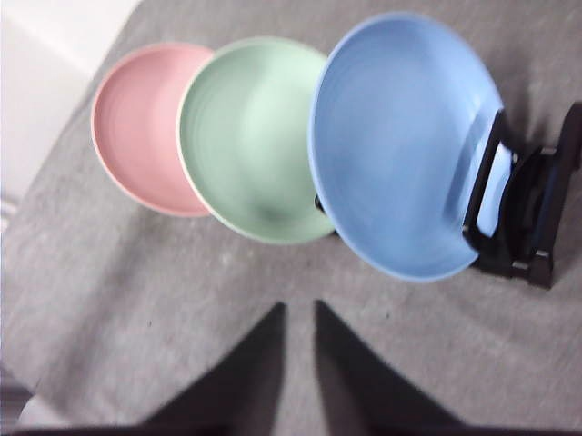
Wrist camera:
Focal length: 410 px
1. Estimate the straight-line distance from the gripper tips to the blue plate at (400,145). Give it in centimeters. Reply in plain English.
The distance from the fingertips to the blue plate at (400,145) is 24.2 cm.
